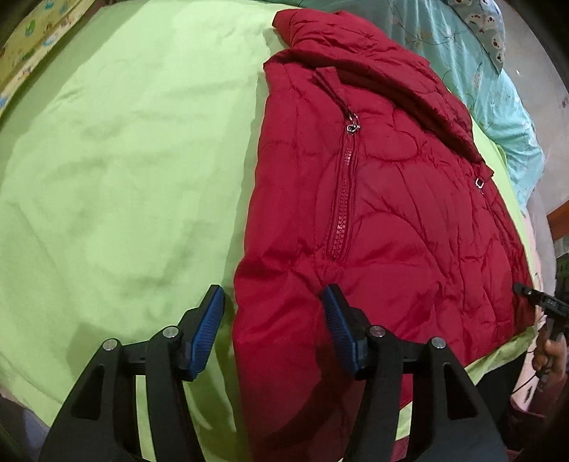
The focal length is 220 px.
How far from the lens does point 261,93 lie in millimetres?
207

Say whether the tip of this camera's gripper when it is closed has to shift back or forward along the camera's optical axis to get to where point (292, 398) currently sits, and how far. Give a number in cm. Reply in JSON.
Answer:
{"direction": "back", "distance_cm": 3.1}

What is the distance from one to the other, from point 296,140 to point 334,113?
0.073 meters

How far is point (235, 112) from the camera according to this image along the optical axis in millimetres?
186

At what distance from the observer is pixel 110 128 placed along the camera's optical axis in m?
0.145

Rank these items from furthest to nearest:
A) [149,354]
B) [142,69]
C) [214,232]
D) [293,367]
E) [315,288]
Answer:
[142,69] → [214,232] → [315,288] → [293,367] → [149,354]

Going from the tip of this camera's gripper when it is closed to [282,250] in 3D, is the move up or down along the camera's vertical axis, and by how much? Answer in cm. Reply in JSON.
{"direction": "up", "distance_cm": 2.5}

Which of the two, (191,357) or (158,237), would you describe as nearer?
(191,357)

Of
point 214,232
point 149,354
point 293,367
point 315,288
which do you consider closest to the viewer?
point 149,354

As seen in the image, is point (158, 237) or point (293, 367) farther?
point (158, 237)

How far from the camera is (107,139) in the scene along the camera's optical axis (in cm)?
14.1

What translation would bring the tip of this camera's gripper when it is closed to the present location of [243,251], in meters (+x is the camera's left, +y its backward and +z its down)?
(0.022, -0.024, -0.021)

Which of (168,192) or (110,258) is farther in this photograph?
(168,192)

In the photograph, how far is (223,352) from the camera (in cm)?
12.7

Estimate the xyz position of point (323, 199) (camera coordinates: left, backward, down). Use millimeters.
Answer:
(-35, -154, -24)

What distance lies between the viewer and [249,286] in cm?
12.4

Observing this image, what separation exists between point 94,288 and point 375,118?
317 mm

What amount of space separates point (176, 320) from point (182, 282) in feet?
0.086

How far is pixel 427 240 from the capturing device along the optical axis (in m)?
0.174

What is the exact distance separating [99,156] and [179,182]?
0.279 ft

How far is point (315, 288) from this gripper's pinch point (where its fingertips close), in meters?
0.025

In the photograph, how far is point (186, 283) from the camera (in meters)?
0.136

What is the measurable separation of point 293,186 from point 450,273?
189mm

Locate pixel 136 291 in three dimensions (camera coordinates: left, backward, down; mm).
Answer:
(93, -122, 40)

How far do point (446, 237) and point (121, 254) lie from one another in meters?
0.296

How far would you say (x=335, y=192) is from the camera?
0.518 feet

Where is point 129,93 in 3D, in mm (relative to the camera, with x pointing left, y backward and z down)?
(156, -161, -149)
